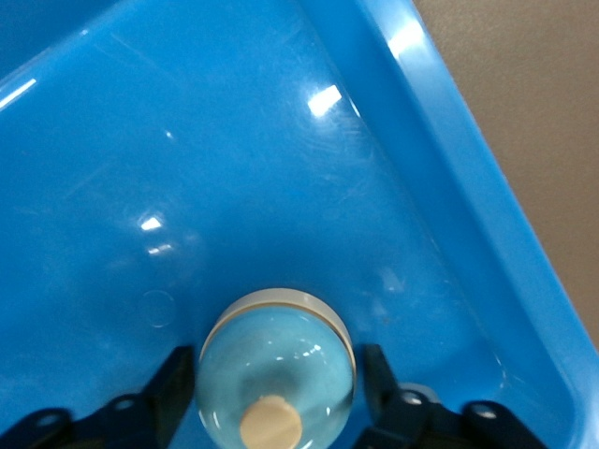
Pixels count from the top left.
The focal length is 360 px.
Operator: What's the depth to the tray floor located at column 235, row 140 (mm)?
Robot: 145 mm.
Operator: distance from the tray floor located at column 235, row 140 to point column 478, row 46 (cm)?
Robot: 10.3 cm.
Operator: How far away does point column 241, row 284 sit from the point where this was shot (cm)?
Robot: 15.4 cm.
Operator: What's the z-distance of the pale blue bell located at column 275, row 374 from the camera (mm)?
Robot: 122 mm.
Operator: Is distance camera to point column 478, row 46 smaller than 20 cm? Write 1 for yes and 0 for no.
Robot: 1
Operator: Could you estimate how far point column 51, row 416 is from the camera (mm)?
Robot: 101 mm.
